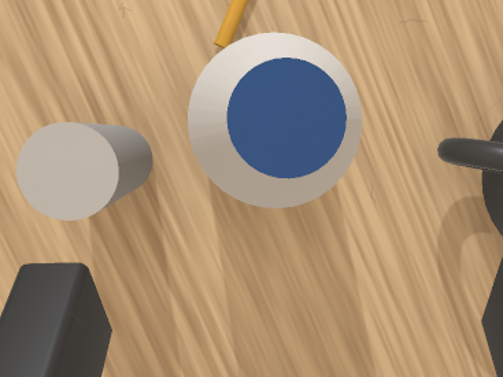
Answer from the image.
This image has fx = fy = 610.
Lateral shift needed to align the end effector with the bottle (mm)? I need to move sideways to line up with the bottle, and the move is 4 millimetres left.
Am I, at my fingertips, closer than 40 millimetres to the cylinder located at <81, 167>? Answer yes or no. no
With 27 millimetres more along my pointing direction, would I still be short of the bottle? Answer yes or no. yes
Would the hand remain short of the spot at <95, 66> following a 90 millimetres forward move along its axis? Answer yes or no. yes
